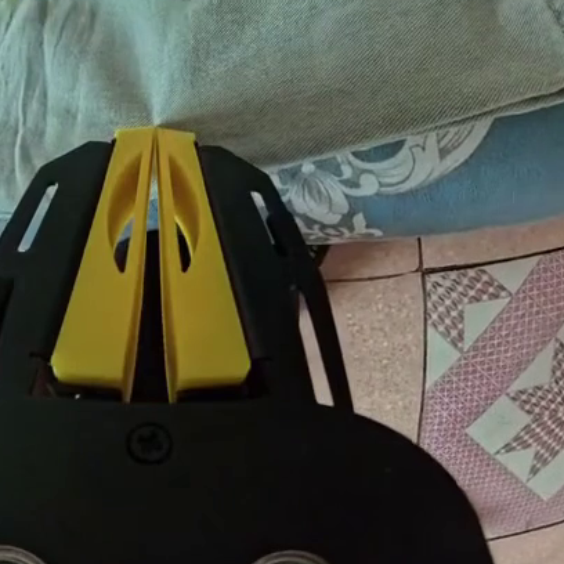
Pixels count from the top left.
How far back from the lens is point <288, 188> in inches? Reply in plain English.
Looks like 8.3 inches.
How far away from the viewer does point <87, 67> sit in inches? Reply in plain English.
Somewhere near 8.1 inches.
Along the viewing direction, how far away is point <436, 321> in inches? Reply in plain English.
Estimated at 32.8 inches.
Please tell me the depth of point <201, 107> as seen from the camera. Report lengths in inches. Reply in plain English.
Its depth is about 7.6 inches.
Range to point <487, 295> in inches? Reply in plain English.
31.4 inches, roughly.
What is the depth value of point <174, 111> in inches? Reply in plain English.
Somewhere near 7.7 inches.
